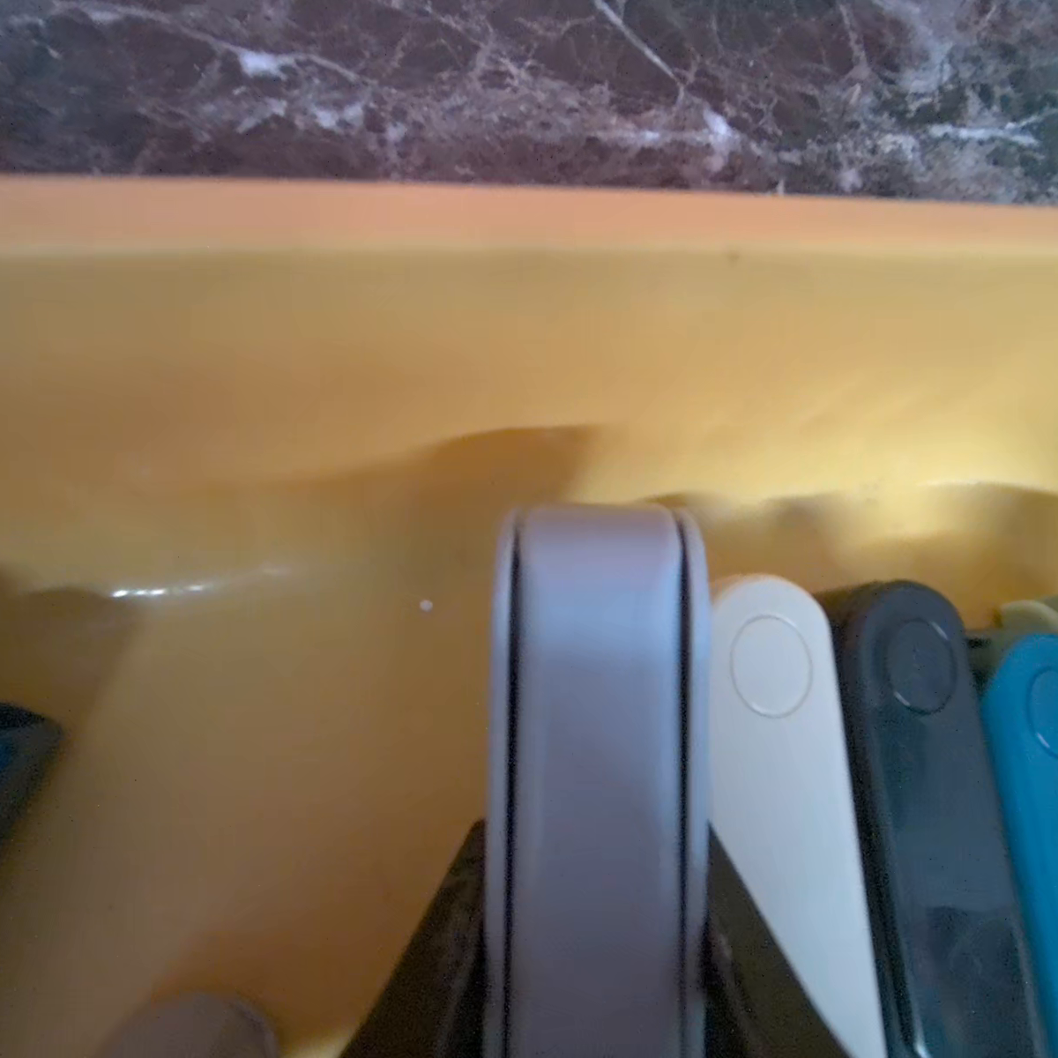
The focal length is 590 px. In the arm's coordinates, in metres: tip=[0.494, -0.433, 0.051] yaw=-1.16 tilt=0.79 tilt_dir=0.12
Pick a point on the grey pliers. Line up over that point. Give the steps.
Grey pliers: at (597, 733)
Spot straight below the gripper: (588, 848)
Error right in the image ≈ -0.008 m
Error up in the image ≈ 0.018 m
Image right, in the arm's axes = (cos(yaw), sin(yaw)) = (cos(-1.16), sin(-1.16)) = (0.399, -0.917)
Image up, in the arm's axes = (-sin(yaw), cos(yaw)) = (0.917, 0.399)
Move = error right × image right + error up × image up = -0.008 × (0.399, -0.917) + 0.018 × (0.917, 0.399) = (0.013, 0.015) m
New position = tip + move = (0.494, -0.433) + (0.013, 0.015) = (0.507, -0.418) m
Distance to move = √(0.013² + 0.015²) = 0.01985 m
Already lined up (within 0.02 m)? 0.01985 < 0.02, so yes
